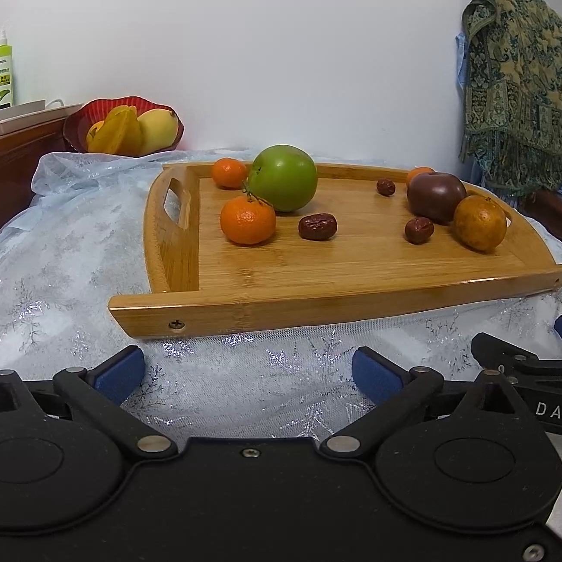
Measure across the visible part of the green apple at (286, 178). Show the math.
Real size ≈ 5.8 cm
Opposite edges: (256, 158), (313, 196)
Size in pixels = √((313 - 256)² + (196 - 158)²) = 69 px
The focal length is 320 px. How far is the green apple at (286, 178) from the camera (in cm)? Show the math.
Distance from the camera = focal length × real size / size in pixels = 320 × 5.8 / 69 = 26.9 cm
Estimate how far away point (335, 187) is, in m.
0.354
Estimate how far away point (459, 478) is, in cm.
4.2
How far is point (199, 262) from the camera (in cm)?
21.1
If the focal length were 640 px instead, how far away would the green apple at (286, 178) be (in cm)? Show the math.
Distance from the camera = focal length × real size / size in pixels = 640 × 5.8 / 69 = 53.8 cm
